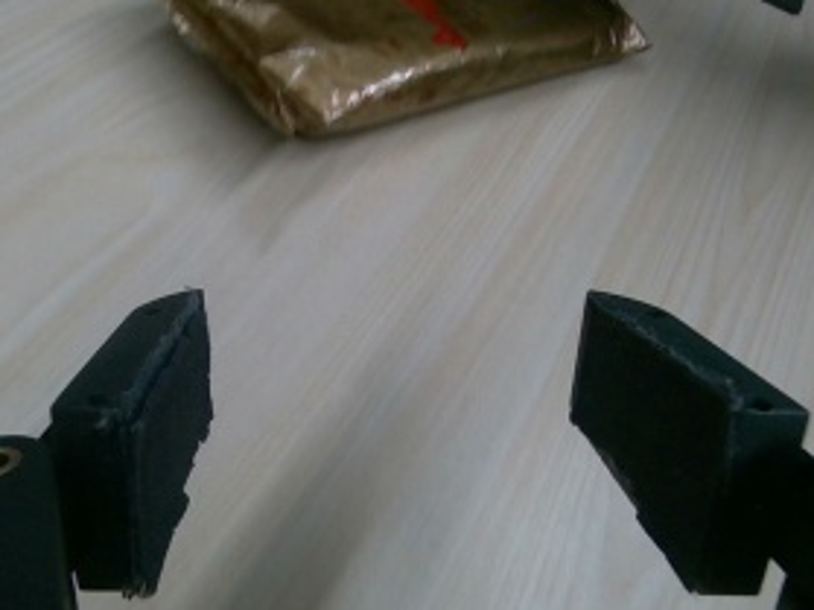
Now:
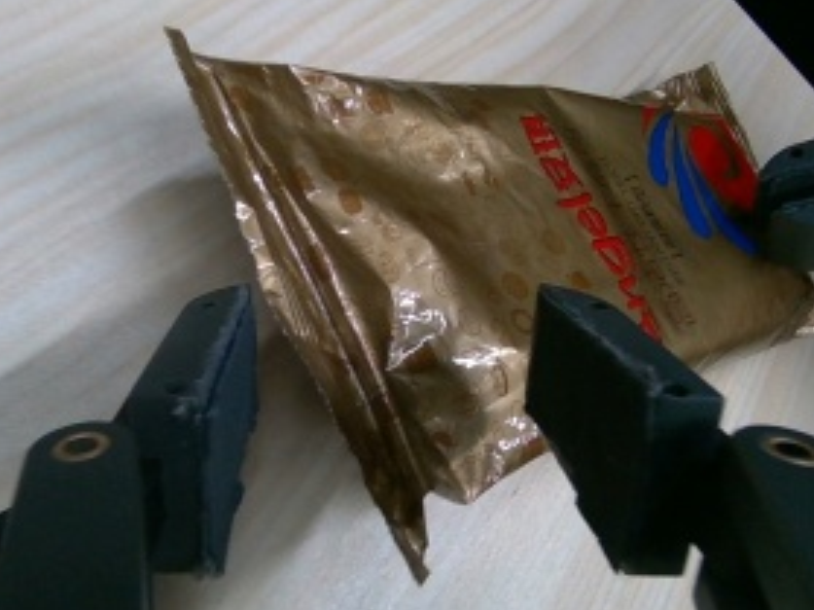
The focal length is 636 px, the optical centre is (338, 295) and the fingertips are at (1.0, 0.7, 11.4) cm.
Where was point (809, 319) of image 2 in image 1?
[627, 36]
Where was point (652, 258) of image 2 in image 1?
[459, 6]
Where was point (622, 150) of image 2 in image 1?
out of view
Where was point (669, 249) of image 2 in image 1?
[473, 0]
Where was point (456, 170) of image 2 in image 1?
out of view
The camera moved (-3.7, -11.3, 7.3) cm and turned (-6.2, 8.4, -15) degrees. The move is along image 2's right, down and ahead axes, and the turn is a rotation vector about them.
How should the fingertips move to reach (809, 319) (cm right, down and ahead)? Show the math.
Same point in image 1: (627, 36)
Lens distortion: small
Without the rotation = (627, 36) rotated by (6.2, -8.4, 15) degrees = (595, 44)
Parallax in y = 44 - 319 = -275 px
Pixels from centre = 44 - 295 = -251 px
Depth = (focal length · move down - pixels from centre · move ahead) / parallax = (636 · (-11.3) - (-251) · 7.3) / (-275) = (-7186.8 - (-1832.3)) / (-275) = -5354.5 / (-275) = 19.5 cm
Right of the camera ≈ 14.6 cm
Down from the camera ≈ 0.8 cm
From the fingertips = (right, down, depth) - fingertips = (14.6, 0.8, 19.5) - (1.0, 0.7, 11.4) = (13.6, 0.1, 8.1) cm
If I closed now, would that point be between the fingertips? no
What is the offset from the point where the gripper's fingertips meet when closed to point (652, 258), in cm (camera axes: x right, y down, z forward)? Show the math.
Same point in image 1: (459, 6)
Lens distortion: small
Without the rotation = (459, 6) rotated by (6.2, -8.4, 15) degrees = (450, -41)
Parallax in y = -41 - 258 = -299 px
Pixels from centre = -41 - 295 = -336 px
Depth = (focal length · move down - pixels from centre · move ahead) / parallax = (636 · (-11.3) - (-336) · 7.3) / (-299) = (-7186.8 - (-2452.8)) / (-299) = -4734 / (-299) = 15.8 cm
Right of the camera = (x - centre x) · depth / focal length = (652 - 338) · 15.8 / 636 = 7.8 cm
Down from the camera = (y - centre y) · depth / focal length = (258 - 295) · 15.8 / 636 = -0.9 cm
From the fingertips = (right, down, depth) - fingertips = (7.8, -0.9, 15.8) - (1.0, 0.7, 11.4) = (6.8, -1.6, 4.4) cm
If I closed now, would that point be between the fingertips? no
